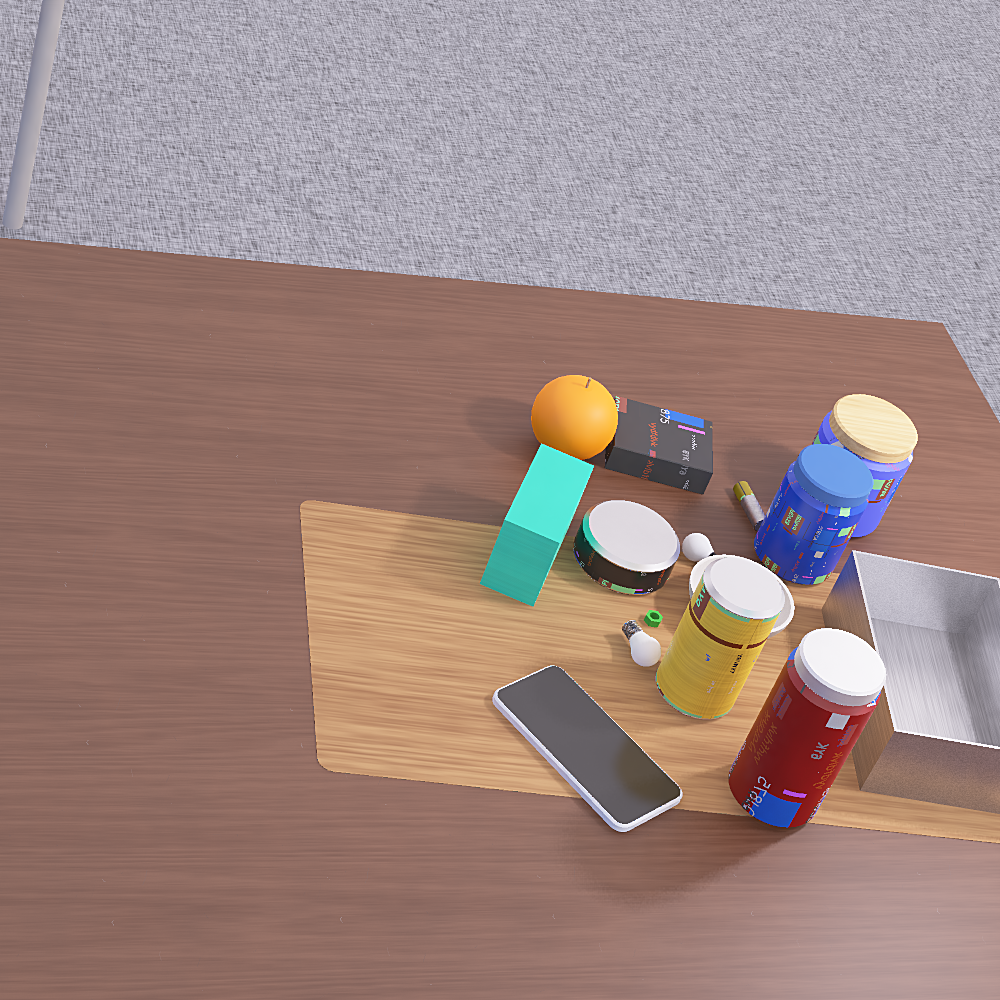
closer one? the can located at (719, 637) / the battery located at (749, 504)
the can
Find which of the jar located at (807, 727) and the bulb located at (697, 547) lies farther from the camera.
the bulb
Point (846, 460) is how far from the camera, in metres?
1.96 m
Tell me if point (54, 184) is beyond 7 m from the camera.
no
